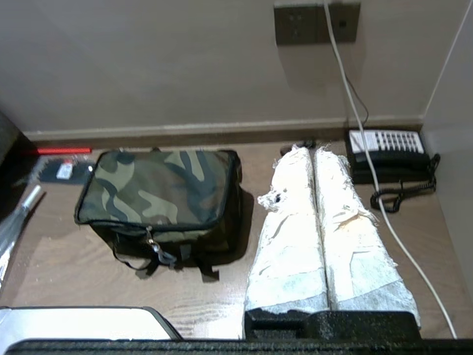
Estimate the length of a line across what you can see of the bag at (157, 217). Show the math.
Physical span ≈ 27.6 cm
Edges: (156, 266), (160, 151)
Span in the image = √((160 − 156)² + (266 − 151)²) = 115 px
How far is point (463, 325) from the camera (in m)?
0.664
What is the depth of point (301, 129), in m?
0.931
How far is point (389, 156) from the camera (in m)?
0.832
